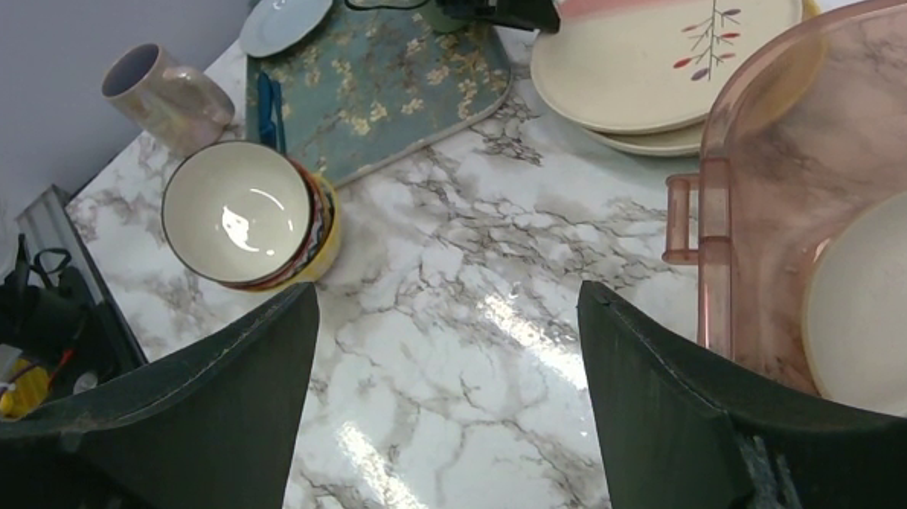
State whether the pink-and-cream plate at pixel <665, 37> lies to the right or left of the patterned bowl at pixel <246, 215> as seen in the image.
right
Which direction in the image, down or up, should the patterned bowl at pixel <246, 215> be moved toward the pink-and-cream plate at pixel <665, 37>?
up
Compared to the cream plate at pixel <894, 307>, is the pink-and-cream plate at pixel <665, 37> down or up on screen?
up
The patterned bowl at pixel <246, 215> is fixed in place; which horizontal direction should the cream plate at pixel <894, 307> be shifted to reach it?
left
